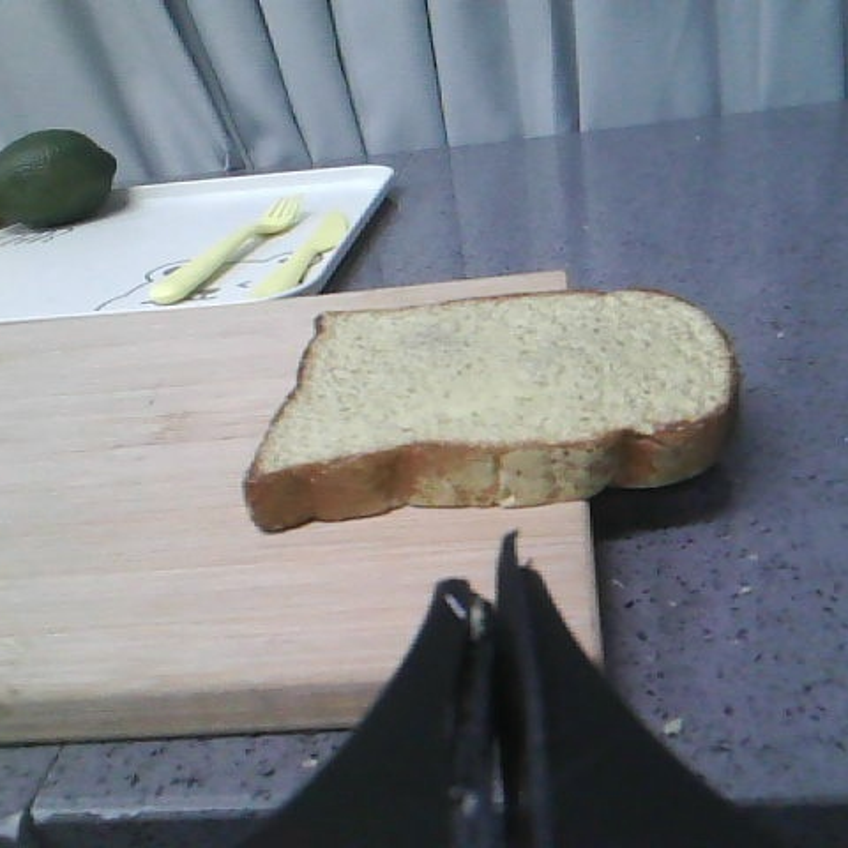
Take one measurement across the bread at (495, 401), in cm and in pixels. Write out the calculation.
Actual size ≈ 13.8 cm
Edge pixels: (271, 424), (737, 378)
Apparent size = sqrt((737 - 271)^2 + (424 - 378)^2) = 468 px
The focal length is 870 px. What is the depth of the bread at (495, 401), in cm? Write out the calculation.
Depth = focal length * actual size / apparent size = 870 * 13.8 / 468 = 25.7 cm
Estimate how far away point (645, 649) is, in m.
0.209
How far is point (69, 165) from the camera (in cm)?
61.3
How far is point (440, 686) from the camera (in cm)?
8.5
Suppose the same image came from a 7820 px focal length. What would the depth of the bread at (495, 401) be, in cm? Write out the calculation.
Depth = focal length * actual size / apparent size = 7820 * 13.8 / 468 = 230.6 cm
